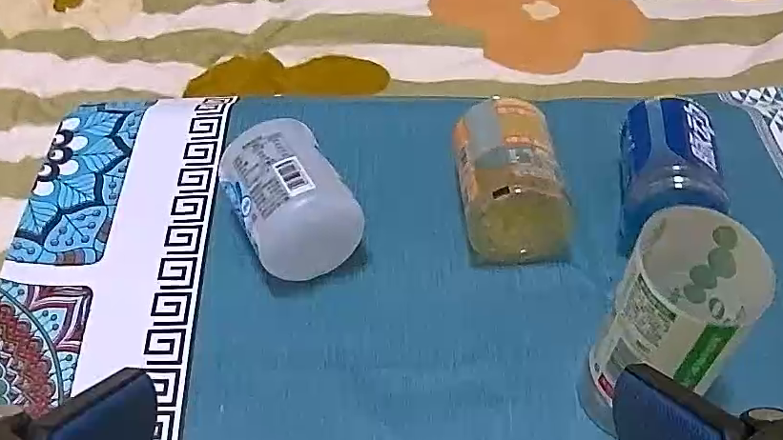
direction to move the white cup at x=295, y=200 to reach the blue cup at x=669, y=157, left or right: right
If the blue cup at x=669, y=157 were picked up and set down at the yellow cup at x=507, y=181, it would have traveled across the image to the left.
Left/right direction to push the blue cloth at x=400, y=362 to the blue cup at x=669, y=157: right.
